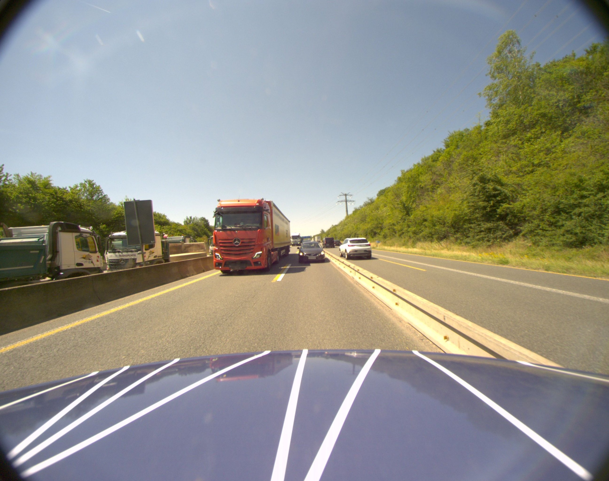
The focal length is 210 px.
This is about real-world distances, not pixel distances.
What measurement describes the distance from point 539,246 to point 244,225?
16398mm

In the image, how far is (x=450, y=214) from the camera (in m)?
18.0

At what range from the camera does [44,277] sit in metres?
7.98

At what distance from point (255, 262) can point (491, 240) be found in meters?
15.8

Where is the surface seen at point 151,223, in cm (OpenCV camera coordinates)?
(-693, -87, 964)

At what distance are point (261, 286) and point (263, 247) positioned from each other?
2.71m

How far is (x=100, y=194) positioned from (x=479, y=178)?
4907 centimetres

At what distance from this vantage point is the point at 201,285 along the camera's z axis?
856 centimetres

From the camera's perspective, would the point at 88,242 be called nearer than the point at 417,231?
Yes

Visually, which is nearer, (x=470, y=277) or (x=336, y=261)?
(x=470, y=277)

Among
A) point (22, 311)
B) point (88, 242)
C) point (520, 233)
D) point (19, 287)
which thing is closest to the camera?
point (22, 311)

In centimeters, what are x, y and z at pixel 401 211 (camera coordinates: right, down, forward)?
(1302, -425, 2907)

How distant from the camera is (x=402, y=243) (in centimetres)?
2712

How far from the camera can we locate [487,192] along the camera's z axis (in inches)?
564

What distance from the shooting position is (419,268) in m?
10.9

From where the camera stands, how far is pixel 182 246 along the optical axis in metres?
21.3

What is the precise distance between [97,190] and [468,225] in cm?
4859

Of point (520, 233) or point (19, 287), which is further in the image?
point (520, 233)

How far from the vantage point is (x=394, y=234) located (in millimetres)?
32437

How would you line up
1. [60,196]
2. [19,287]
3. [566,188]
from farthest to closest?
[60,196], [566,188], [19,287]

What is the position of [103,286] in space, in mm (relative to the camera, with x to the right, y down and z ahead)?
(-5977, 1289, 6321)

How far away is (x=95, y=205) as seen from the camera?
32131mm

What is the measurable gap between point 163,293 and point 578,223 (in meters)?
18.1
